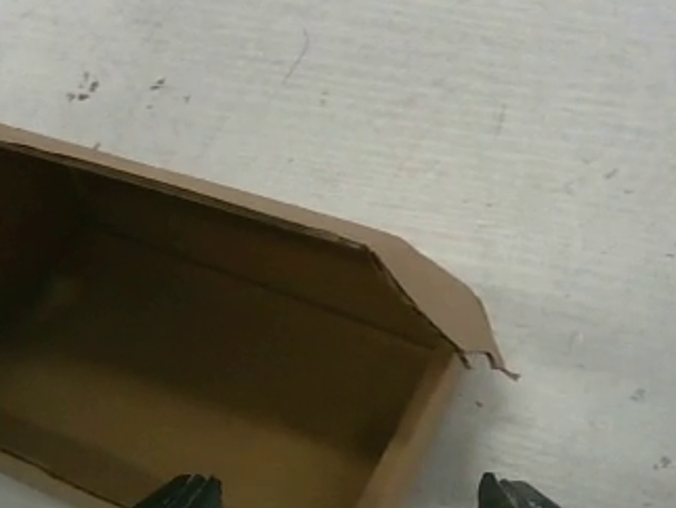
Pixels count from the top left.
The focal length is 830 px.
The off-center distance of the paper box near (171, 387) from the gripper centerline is 5 centimetres to the left.
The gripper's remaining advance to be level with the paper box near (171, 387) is 6 centimetres.
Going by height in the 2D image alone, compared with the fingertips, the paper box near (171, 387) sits higher.
